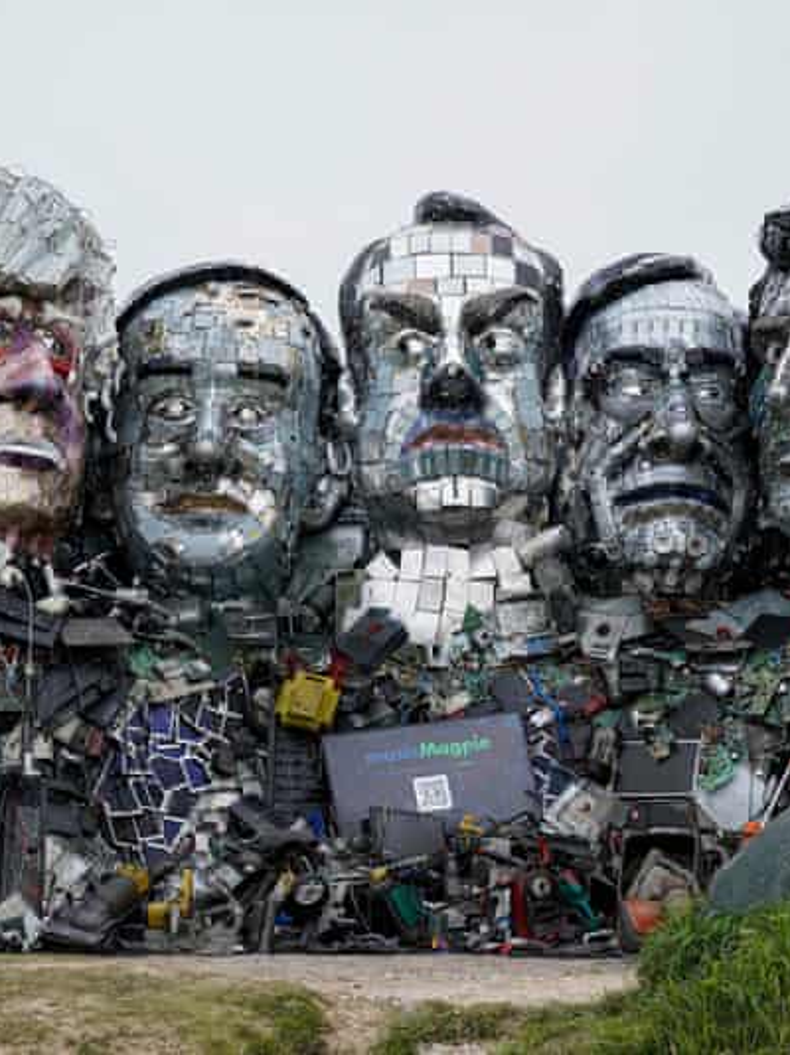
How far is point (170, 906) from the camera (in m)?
12.76
